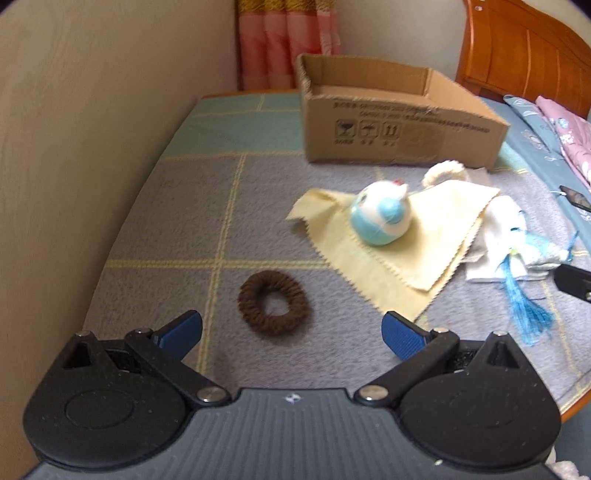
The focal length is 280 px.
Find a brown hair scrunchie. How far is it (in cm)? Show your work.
Pixel: (265, 282)
Edges: (243, 317), (301, 288)
Size in the image = √((301 − 243)² + (317 − 288)²) = 65 px
Actual size ≈ 4.1 cm
Distance = focal length × actual size ÷ size in the image = 280 × 4.1 ÷ 65 = 17.7 cm
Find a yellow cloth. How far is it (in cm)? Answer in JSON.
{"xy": [401, 276], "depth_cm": 19.1}
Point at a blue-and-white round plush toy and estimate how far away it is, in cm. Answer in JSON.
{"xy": [380, 211], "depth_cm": 17.7}
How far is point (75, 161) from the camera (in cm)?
17.2
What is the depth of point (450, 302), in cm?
17.7
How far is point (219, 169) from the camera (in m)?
0.28
